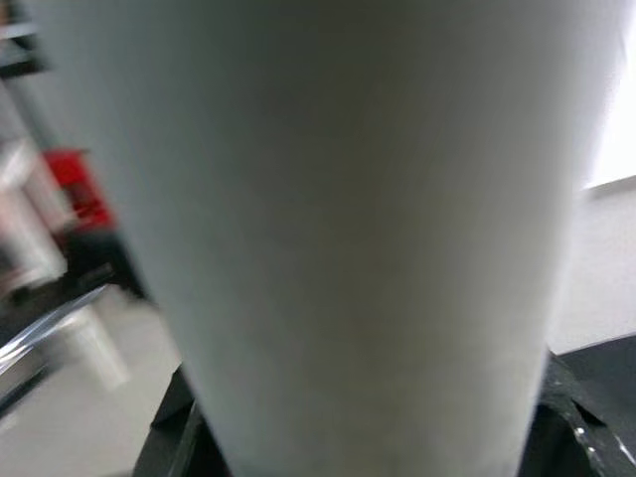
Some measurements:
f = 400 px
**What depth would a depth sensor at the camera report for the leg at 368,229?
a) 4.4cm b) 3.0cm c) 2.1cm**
a

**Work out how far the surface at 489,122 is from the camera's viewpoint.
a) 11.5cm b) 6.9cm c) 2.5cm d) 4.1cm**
d

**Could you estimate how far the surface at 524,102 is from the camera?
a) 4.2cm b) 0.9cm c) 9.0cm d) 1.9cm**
a

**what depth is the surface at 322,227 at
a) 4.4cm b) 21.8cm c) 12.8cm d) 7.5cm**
a

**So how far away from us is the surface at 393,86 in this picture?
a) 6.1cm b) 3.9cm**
b

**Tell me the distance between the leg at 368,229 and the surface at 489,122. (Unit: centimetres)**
1.6cm

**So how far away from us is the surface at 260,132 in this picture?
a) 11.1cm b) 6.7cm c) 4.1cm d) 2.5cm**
c

